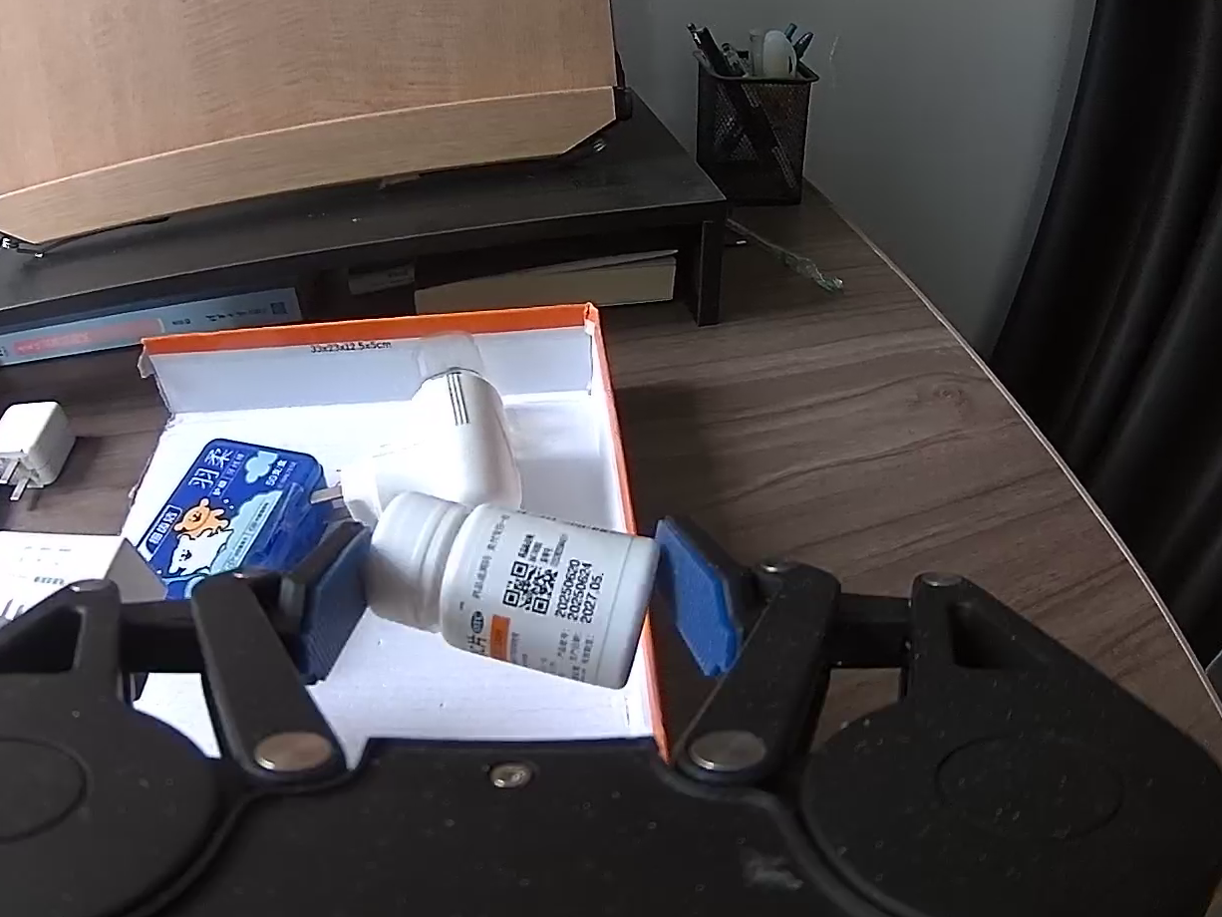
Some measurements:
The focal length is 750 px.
With 12 o'clock as straight ahead, which is closer to the direction of the orange-edged box at [320, 390] for a viewer in front of the camera looking back at it: 3 o'clock or 9 o'clock?
(A) 9 o'clock
(B) 3 o'clock
B

After a top-bottom mirror of this image, would the part of the orange-edged box at [320, 390] sit in the right or left half?
(A) right
(B) left
B

